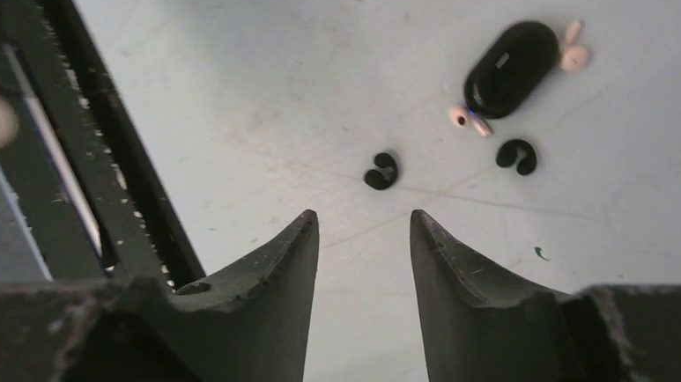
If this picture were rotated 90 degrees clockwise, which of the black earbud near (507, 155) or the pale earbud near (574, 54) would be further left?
the black earbud
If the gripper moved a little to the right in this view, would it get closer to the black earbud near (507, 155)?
yes
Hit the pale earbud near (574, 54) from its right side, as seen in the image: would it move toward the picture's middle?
yes
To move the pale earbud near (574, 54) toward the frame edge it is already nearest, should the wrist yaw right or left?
left
